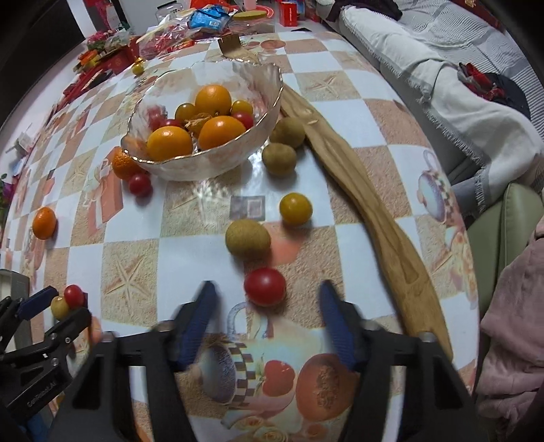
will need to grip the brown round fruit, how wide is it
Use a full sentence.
The width of the brown round fruit is 0.026 metres.
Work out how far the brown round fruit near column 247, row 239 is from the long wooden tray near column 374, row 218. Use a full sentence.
Between the brown round fruit and the long wooden tray, the distance is 0.082 metres.
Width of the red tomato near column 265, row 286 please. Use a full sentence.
The red tomato near column 265, row 286 is roughly 0.024 metres across.
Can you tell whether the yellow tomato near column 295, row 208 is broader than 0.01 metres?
yes
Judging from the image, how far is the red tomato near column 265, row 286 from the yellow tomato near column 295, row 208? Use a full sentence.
In the real scene, the red tomato near column 265, row 286 and the yellow tomato near column 295, row 208 are separated by 0.048 metres, point to point.
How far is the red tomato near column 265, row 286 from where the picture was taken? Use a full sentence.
Judging by eye, the red tomato near column 265, row 286 is 0.110 metres from the camera.
